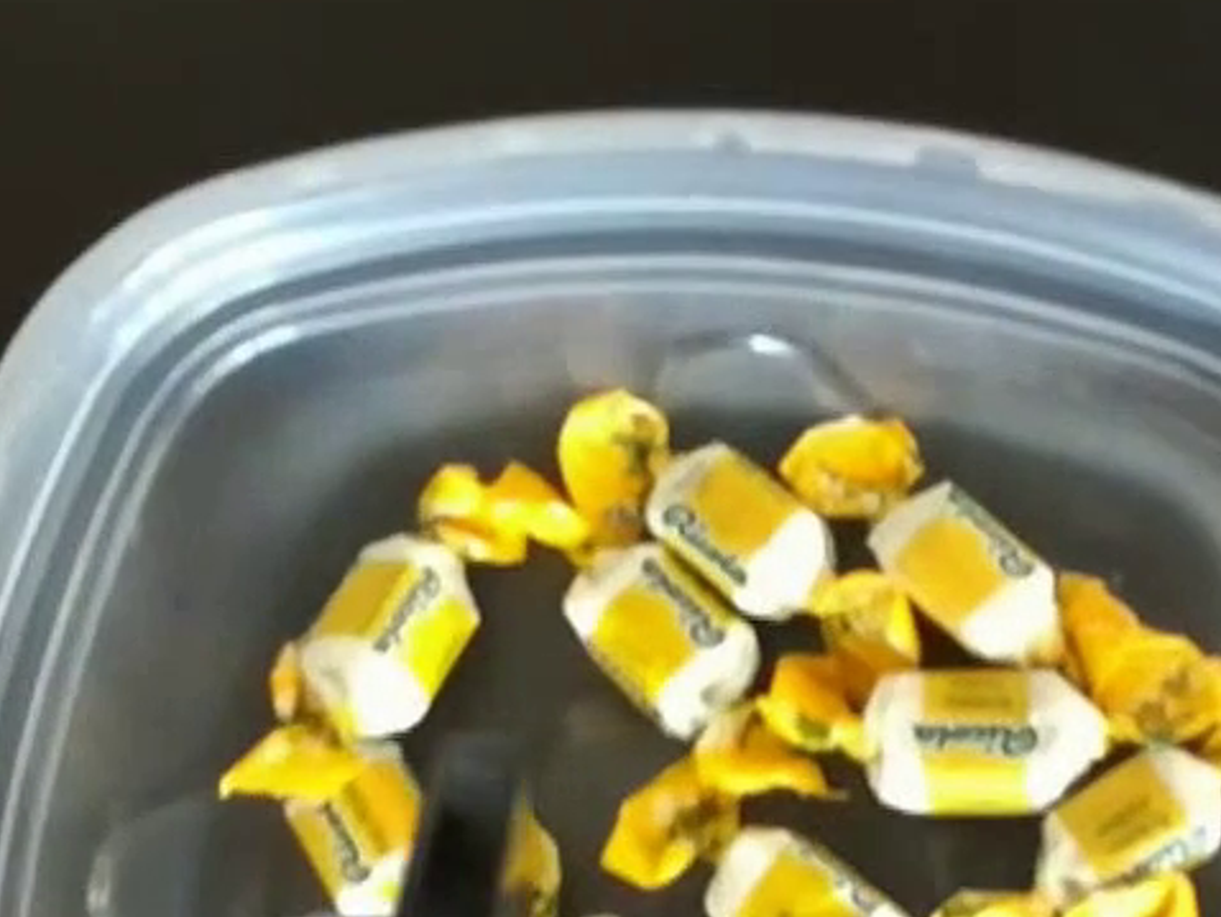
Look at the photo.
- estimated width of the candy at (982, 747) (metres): 0.018
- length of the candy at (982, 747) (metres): 0.030
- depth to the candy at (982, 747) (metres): 0.220
